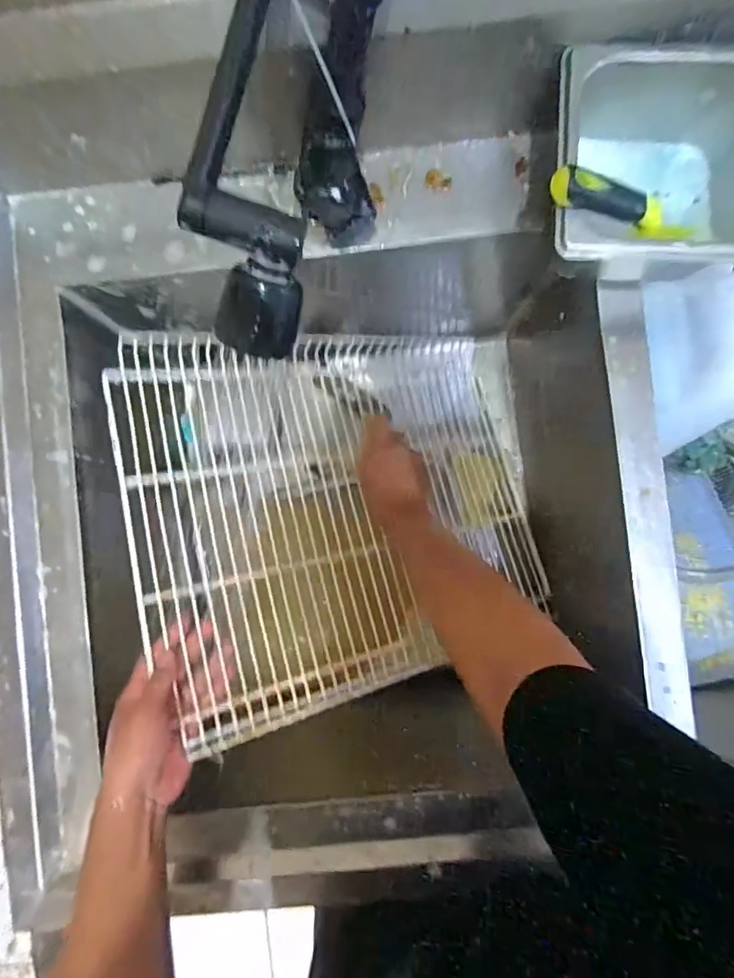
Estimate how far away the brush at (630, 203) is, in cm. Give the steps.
Edges: (550, 179), (693, 232)
Physical size across the view ≈ 11.2 cm
Size in the image = √((693 - 550)² + (232 - 179)²) = 153 px
Focal length ≈ 490 px
Depth = focal length × physical size / size in the image = 490 × 11.2 / 153 = 35.9 cm
